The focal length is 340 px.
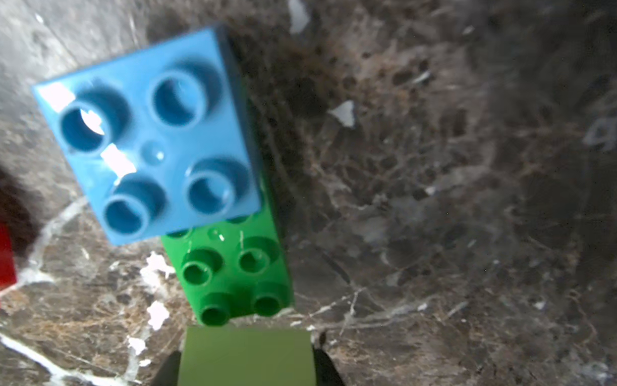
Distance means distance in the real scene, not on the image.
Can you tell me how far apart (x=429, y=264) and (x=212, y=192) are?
0.098 meters

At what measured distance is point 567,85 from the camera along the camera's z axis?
108mm

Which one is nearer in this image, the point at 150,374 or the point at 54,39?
the point at 54,39

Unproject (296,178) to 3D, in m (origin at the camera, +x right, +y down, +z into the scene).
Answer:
(-0.005, -0.004, 0.108)

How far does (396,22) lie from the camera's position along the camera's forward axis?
90mm

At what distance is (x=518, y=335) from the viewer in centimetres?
16.2

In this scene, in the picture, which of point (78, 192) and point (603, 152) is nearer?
point (78, 192)

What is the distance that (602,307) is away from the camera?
15.9cm

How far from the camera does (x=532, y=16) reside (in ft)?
0.316

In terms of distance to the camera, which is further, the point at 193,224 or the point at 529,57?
the point at 529,57

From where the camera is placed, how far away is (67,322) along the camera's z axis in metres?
0.123

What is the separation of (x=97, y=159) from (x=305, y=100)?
0.059 meters

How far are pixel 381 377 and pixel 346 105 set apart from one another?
0.400ft

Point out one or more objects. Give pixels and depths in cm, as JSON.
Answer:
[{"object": "light green brick", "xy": [246, 369], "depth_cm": 8.1}, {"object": "blue brick", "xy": [154, 136], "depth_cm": 5.4}]

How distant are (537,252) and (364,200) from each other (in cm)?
6.7

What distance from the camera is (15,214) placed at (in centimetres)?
9.7

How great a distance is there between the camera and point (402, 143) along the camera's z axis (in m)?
0.108

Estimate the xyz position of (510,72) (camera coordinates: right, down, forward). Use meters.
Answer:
(0.053, -0.031, 0.103)
